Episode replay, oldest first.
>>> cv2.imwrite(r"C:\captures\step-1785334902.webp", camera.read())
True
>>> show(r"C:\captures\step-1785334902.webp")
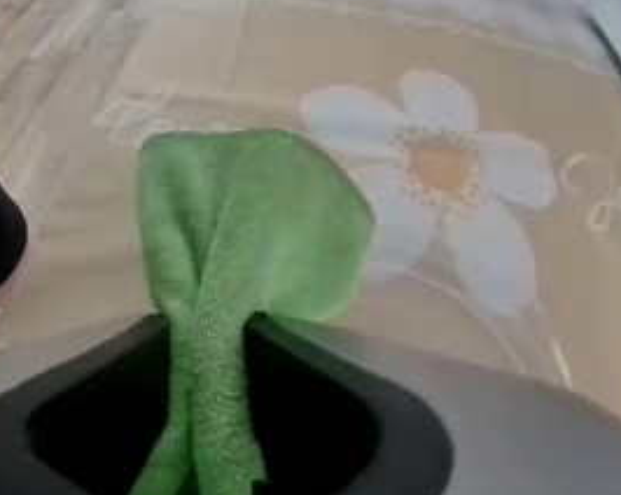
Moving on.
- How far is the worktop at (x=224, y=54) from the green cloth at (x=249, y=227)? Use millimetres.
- Approximately 170 millimetres.
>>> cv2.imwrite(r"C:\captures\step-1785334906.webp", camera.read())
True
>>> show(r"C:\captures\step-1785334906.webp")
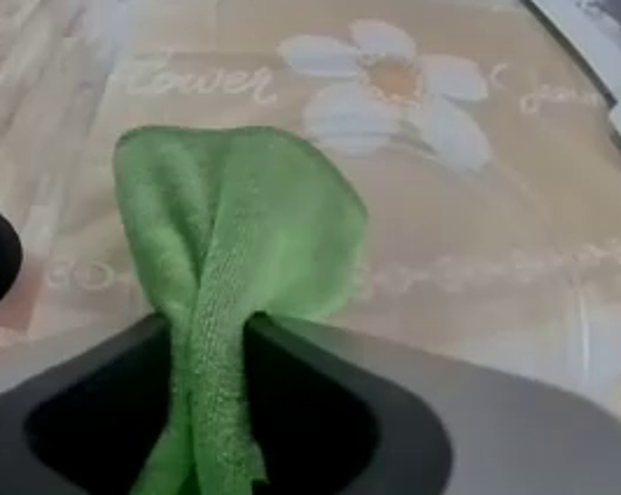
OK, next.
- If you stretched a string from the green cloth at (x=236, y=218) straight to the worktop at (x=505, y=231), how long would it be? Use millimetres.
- I'd say 181 millimetres.
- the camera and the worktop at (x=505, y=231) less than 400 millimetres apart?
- yes
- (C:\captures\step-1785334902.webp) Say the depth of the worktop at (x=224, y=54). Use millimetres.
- Roughly 219 millimetres from the viewpoint.
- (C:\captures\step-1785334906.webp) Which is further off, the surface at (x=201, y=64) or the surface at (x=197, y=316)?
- The surface at (x=201, y=64) is farther.
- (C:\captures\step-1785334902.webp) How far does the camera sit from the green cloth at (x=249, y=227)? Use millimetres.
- Maybe 115 millimetres.
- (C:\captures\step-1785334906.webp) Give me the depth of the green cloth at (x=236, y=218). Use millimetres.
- Approximately 108 millimetres.
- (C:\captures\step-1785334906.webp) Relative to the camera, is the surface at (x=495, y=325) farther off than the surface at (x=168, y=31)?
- no
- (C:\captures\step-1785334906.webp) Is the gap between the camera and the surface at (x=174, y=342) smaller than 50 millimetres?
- no
